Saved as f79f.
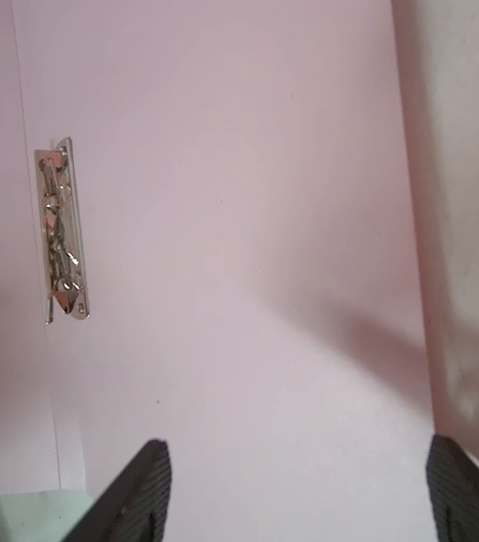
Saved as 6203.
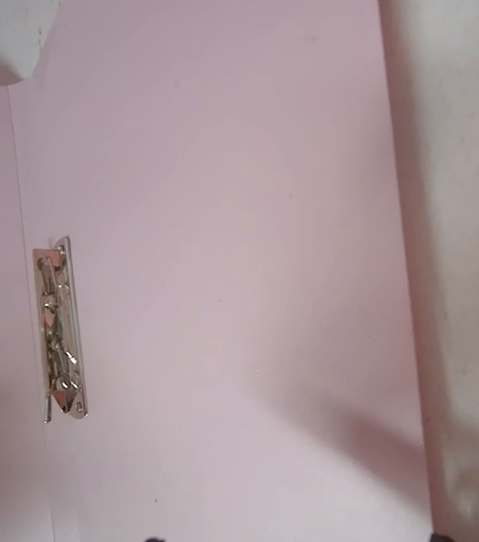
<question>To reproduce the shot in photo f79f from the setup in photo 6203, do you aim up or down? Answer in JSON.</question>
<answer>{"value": "down"}</answer>
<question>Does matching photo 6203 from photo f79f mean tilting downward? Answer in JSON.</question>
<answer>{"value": "no"}</answer>
